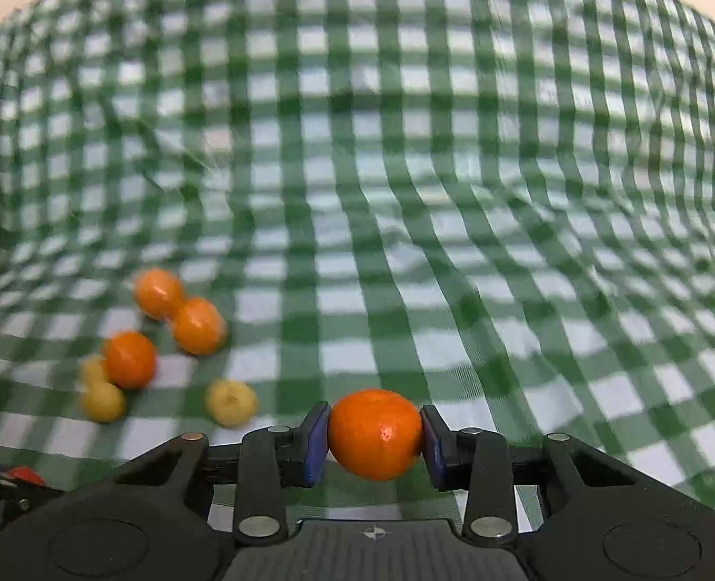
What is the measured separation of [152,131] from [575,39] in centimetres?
57.2

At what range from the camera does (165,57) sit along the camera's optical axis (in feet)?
1.28

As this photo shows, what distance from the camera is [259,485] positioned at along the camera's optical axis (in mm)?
68

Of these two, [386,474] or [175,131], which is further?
[175,131]

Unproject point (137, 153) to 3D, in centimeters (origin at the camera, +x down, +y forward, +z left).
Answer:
(-17.6, 41.6, 27.5)

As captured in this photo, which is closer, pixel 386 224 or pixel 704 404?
pixel 704 404

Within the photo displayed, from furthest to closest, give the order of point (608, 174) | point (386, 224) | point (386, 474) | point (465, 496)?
1. point (608, 174)
2. point (386, 224)
3. point (465, 496)
4. point (386, 474)

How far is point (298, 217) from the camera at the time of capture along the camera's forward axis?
38.9cm

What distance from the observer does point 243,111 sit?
426 mm

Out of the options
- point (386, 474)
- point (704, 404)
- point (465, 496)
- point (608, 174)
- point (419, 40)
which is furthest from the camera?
point (608, 174)

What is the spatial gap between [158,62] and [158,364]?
0.39 metres

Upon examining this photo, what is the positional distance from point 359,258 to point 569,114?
1.205ft

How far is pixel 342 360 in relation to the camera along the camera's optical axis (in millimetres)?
236

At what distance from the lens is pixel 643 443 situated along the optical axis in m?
0.17

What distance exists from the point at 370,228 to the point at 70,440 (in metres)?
0.31

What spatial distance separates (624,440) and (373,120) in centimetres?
41.8

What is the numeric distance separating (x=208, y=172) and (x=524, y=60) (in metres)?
0.42

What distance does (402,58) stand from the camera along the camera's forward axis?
0.42 m

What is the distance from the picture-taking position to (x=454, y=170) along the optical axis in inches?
18.03

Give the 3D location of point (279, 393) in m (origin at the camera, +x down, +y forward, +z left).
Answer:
(0.058, 0.215, 0.045)

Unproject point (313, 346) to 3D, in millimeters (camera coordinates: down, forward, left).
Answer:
(35, 247, 28)

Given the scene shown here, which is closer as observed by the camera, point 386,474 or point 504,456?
point 504,456

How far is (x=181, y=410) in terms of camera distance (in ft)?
0.67
